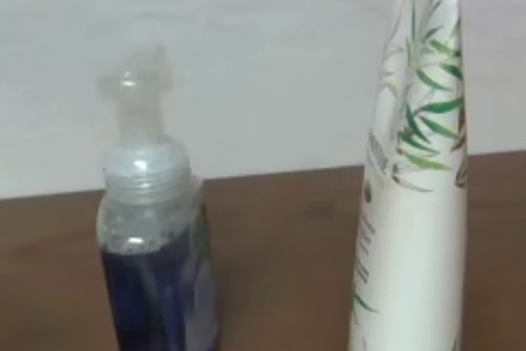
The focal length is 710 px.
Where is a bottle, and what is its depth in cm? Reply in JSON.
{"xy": [153, 227], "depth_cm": 32.6}
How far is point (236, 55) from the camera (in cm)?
54.2
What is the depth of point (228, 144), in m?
0.582
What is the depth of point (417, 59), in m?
0.245
